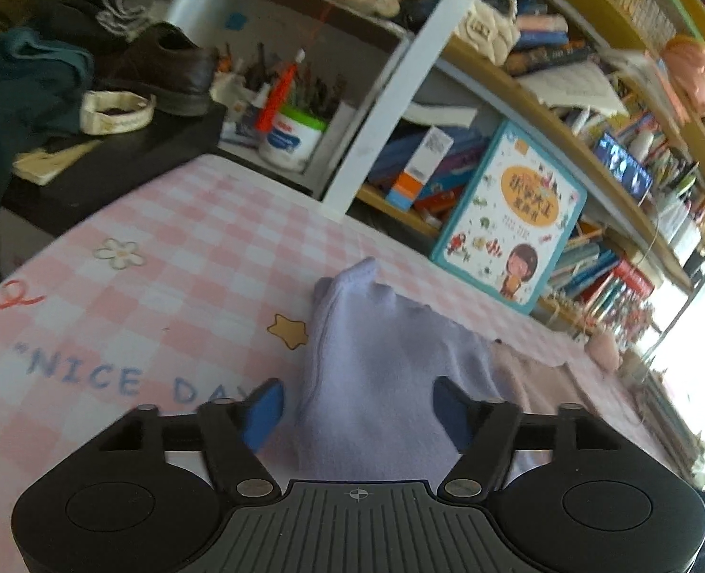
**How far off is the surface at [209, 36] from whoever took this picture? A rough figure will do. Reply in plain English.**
The surface at [209, 36] sits about 58 cm away.

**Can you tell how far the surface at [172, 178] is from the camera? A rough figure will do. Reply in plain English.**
Maybe 35 cm.

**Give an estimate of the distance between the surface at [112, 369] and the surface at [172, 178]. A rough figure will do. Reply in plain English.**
Looks like 27 cm.

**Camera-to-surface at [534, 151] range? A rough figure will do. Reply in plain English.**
The camera is 54 cm from the surface at [534, 151].

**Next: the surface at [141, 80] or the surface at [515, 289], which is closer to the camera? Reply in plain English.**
That would be the surface at [141, 80].

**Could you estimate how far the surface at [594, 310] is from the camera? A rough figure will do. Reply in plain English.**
The surface at [594, 310] sits about 74 cm away.

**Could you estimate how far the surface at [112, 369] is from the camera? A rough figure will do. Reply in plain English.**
That's 15 cm.

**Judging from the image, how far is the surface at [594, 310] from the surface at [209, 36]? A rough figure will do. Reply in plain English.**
Somewhere around 110 cm.

